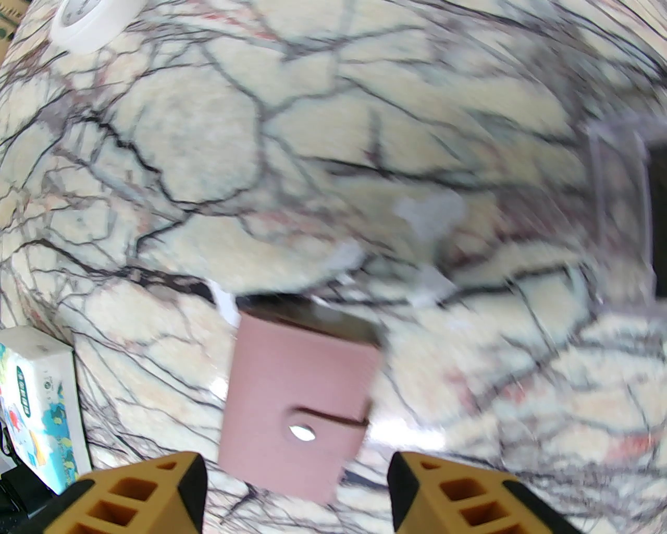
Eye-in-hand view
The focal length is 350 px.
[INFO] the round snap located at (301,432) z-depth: 170 mm.
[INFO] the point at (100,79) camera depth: 220 mm.
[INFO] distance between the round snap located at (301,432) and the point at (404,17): 243 mm.
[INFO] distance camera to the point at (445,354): 166 mm.
